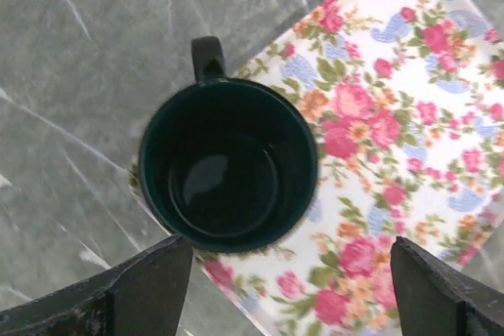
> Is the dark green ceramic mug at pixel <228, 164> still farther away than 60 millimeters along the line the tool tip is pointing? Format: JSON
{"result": true}
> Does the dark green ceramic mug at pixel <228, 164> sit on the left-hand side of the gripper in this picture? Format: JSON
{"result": true}
